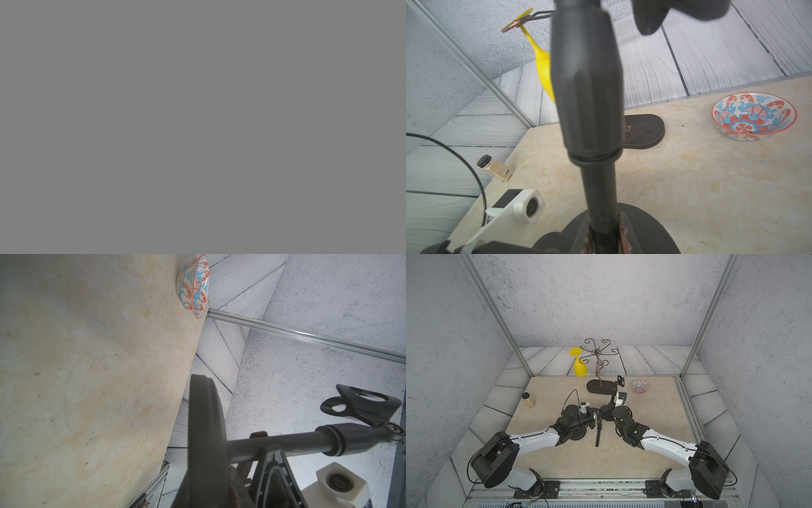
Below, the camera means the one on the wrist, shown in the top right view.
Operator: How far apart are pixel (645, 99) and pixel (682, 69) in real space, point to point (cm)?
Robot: approximately 14.4 centimeters
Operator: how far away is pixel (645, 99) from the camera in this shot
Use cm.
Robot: approximately 53.2 centimeters
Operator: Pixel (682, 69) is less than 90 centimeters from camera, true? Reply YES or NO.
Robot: YES
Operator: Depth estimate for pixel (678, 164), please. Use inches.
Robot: approximately 12.7 inches
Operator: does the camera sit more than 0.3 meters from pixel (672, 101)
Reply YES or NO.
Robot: YES
